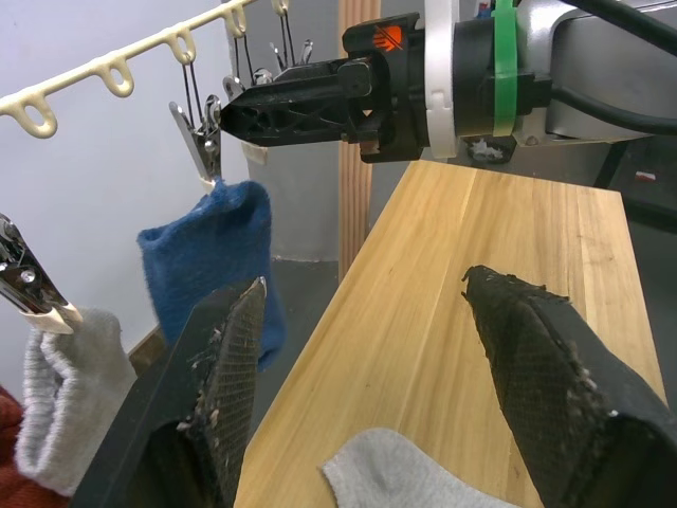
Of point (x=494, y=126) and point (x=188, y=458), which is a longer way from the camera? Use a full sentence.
As for point (x=494, y=126) and point (x=188, y=458), the farther away is point (x=494, y=126).
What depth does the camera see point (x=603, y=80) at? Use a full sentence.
The depth of point (x=603, y=80) is 15.1 centimetres.
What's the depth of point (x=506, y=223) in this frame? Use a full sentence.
In camera coordinates, point (x=506, y=223) has a depth of 49.5 centimetres.
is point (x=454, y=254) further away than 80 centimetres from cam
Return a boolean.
false
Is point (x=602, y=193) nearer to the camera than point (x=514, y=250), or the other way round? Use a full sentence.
Weighing point (x=514, y=250) against point (x=602, y=193) for camera distance, the nearer is point (x=514, y=250).
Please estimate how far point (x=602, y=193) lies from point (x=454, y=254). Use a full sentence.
The direct distance between point (x=602, y=193) and point (x=454, y=254) works out to 25.4 centimetres.
